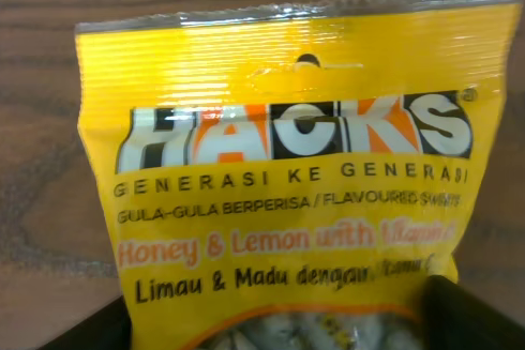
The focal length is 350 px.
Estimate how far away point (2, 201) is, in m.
0.100
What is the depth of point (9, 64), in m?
0.106
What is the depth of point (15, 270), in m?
0.098
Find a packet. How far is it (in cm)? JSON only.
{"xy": [288, 122], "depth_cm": 9.1}
